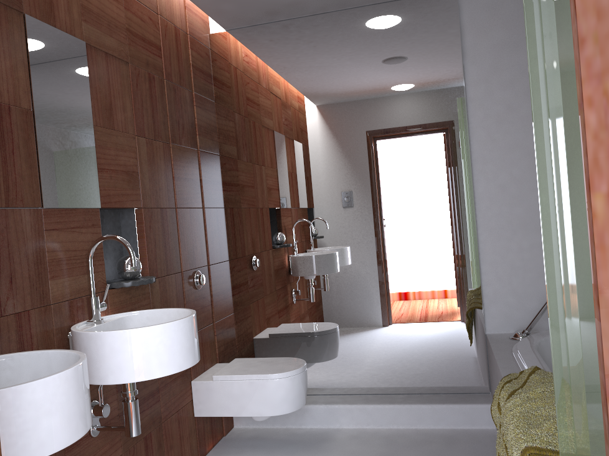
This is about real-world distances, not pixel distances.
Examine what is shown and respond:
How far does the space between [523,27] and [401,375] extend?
1992 mm

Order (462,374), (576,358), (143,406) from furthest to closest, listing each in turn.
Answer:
(462,374) > (143,406) > (576,358)

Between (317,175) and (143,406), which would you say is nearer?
(143,406)

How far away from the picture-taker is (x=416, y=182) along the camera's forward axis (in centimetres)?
305

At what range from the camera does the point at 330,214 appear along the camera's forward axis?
3.17m

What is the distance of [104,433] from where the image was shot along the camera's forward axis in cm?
203

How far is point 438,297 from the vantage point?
9.98 ft

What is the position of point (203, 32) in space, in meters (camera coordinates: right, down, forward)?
(-0.59, -1.15, 3.23)

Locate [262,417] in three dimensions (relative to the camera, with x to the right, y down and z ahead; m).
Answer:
(-0.21, 0.95, 2.78)

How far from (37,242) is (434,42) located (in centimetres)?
225

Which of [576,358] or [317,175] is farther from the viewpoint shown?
[317,175]

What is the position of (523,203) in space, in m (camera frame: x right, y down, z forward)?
(1.17, -0.13, 2.94)

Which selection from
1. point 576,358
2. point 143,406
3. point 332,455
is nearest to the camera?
point 576,358

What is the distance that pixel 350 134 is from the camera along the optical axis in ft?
10.3

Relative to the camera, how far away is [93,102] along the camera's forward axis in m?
2.14

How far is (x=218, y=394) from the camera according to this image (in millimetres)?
2692

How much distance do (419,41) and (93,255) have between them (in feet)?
6.70

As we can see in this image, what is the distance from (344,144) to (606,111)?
2790 millimetres

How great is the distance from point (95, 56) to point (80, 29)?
12cm

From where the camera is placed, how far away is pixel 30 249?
1742mm

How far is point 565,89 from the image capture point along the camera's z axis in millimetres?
1064

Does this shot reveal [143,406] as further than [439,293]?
No

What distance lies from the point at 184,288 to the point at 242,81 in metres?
1.30
